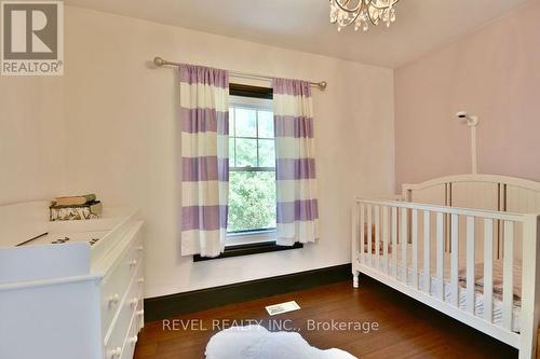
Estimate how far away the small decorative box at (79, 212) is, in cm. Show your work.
Edge pixels: (49, 215), (102, 209)
True size ≈ 29.1 cm
Size in the image = √((102 - 49)² + (215 - 209)²) = 53 px
Focal length ≈ 260 px
Depth = focal length × true size / size in the image = 260 × 29.1 / 53 = 142.8 cm
